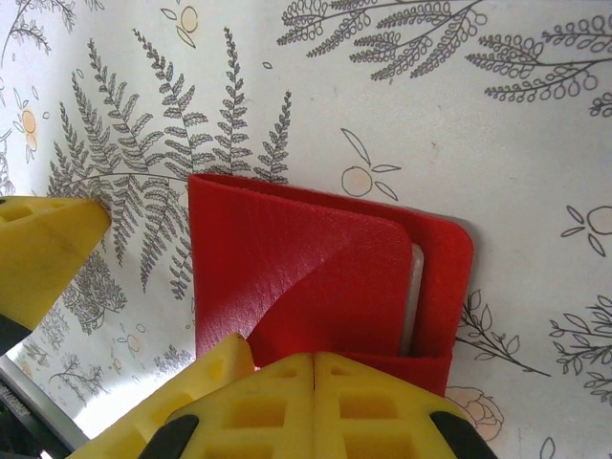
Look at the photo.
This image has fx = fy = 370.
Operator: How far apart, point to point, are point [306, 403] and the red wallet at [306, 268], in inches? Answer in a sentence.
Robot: Taking depth into account, point [306, 403] and the red wallet at [306, 268] are 1.5 in apart.
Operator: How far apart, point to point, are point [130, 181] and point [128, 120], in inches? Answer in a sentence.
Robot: Taking depth into account, point [130, 181] and point [128, 120] are 0.9 in apart.
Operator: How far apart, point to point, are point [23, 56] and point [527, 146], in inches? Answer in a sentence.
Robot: Taking depth into account, point [23, 56] and point [527, 146] are 8.4 in apart.
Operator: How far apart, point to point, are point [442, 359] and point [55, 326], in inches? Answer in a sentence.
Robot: Taking depth into account, point [442, 359] and point [55, 326] are 9.3 in apart.
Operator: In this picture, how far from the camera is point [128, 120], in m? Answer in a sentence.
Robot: The camera sees point [128, 120] at a depth of 0.141 m.
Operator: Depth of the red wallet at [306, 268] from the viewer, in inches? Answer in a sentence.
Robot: The red wallet at [306, 268] has a depth from the camera of 3.9 in.
